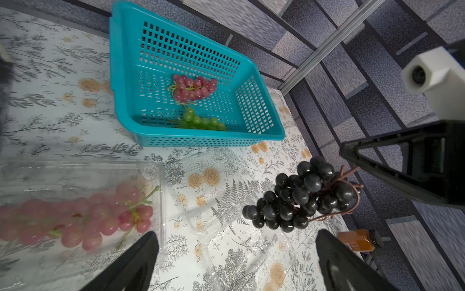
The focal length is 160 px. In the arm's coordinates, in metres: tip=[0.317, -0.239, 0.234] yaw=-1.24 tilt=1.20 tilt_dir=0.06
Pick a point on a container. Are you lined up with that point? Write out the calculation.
Container: at (42, 266)
Going straight down, the gripper lands at: (151, 261)
Error right in the picture ≈ -0.112 m
Error up in the picture ≈ -0.007 m
Picture right, in the arm's axes = (cos(yaw), sin(yaw)) = (cos(-1.24), sin(-1.24)) = (0.325, -0.946)
Picture up, in the arm's axes = (-sin(yaw), cos(yaw)) = (0.946, 0.325)
Move = error right × picture right + error up × picture up = -0.112 × (0.325, -0.946) + (-0.007) × (0.946, 0.325) = (-0.043, 0.104) m
Goal = tip + move = (0.317, -0.239) + (-0.043, 0.104) = (0.274, -0.135) m
Distance to move = √((-0.043)² + 0.104²) = 0.113 m
Lined up (within 0.02 m)? 0.113 ≥ 0.02, so no
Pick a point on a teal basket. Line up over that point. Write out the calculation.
Teal basket: at (155, 50)
Going straight down, the gripper lands at: (151, 261)
Error right in the picture ≈ -0.106 m (as if seen from straight overhead; perspective puts the point's pixel right of the landing spot)
Error up in the picture ≈ 0.362 m
Picture right, in the arm's axes = (cos(yaw), sin(yaw)) = (cos(-1.24), sin(-1.24)) = (0.325, -0.946)
Picture up, in the arm's axes = (-sin(yaw), cos(yaw)) = (0.946, 0.325)
Move = error right × picture right + error up × picture up = -0.106 × (0.325, -0.946) + 0.362 × (0.946, 0.325) = (0.308, 0.218) m
Goal = tip + move = (0.317, -0.239) + (0.308, 0.218) = (0.625, -0.021) m
Distance to move = √(0.308² + 0.218²) = 0.377 m
Lined up before the move (within 0.02 m)? 0.377 ≥ 0.02, so no
